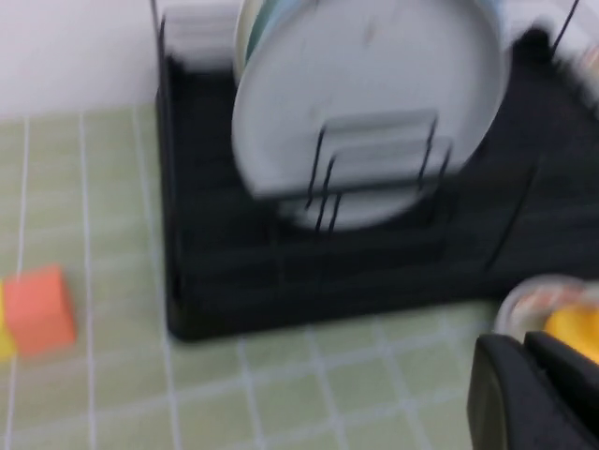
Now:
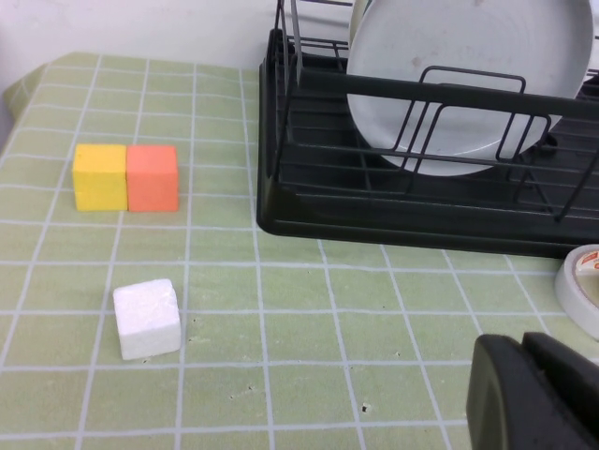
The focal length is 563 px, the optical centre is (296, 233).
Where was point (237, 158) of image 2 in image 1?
[139, 242]
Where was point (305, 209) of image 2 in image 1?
[214, 320]
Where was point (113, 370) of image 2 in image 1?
out of view
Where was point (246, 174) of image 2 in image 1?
[150, 265]
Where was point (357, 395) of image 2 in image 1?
out of view
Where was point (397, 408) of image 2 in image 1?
out of view
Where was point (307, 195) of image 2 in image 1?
[213, 306]
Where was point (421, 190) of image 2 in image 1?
[341, 256]
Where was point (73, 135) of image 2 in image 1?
out of view
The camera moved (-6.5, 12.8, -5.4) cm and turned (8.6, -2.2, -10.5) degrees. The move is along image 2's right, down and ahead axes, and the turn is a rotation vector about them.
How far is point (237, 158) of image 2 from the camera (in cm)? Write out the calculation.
In image 1: (139, 242)
Lens distortion: small
Without the rotation = (139, 242) rotated by (-8.6, 2.2, 10.5) degrees = (154, 299)
Disparity in y = 299 - 158 = 141 px
Pixels from centre = 299 - 233 = 66 px
Depth = (focal length · move down - pixels from centre · move ahead) / disparity = (563 · 12.8 - 66 · (-5.4)) / 141 = (7206.4 - (-356.4)) / 141 = 7562.8 / 141 = 53.6 cm
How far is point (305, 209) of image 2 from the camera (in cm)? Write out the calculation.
In image 1: (214, 320)
Lens distortion: small
Without the rotation = (214, 320) rotated by (-8.6, 2.2, 10.5) degrees = (211, 393)
Disparity in y = 393 - 209 = 184 px
Pixels from centre = 393 - 233 = 160 px
Depth = (focal length · move down - pixels from centre · move ahead) / disparity = (563 · 12.8 - 160 · (-5.4)) / 184 = (7206.4 - (-864)) / 184 = 8070.4 / 184 = 43.9 cm
